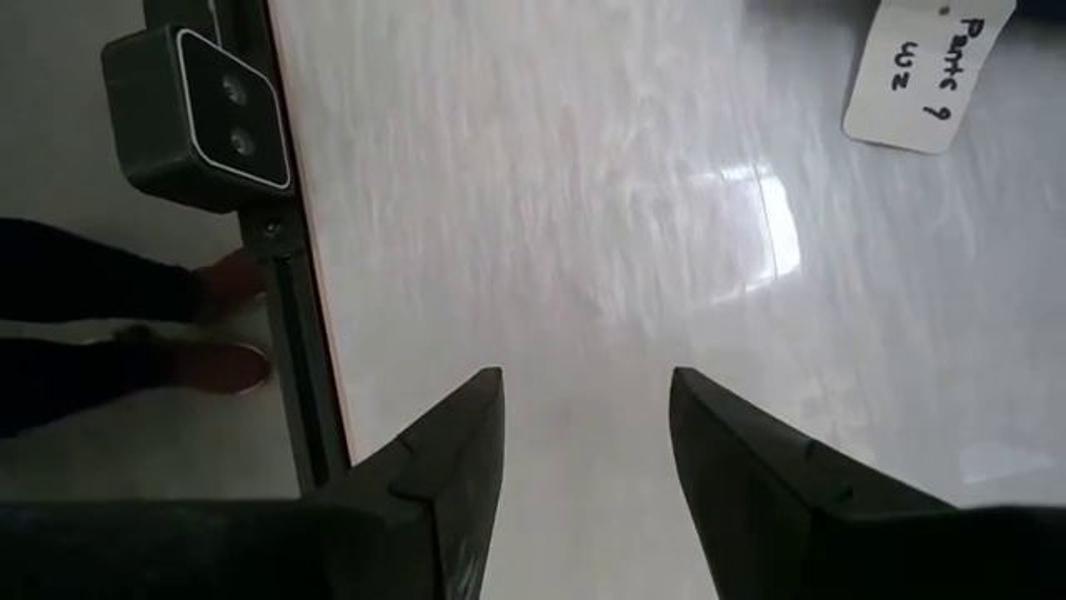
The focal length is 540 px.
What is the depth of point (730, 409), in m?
0.085
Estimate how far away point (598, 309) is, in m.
0.197
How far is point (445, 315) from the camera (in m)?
0.205
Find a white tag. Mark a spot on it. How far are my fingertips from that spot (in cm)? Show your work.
Where the fingertips would meet: at (585, 394), depth ≈ 10.9 cm
White tag: at (930, 40), depth ≈ 18.6 cm
Forward = object depth - fingertip depth = 18.6 - 10.9 = 7.7 cm
Right of the fingertips ≈ 12.8 cm
Down from the fingertips ≈ -11.0 cm
Straight-line distance = √(forward² + right² + down²) = √(7.7² + 12.8² + (-11.0)²) = 18.6 cm
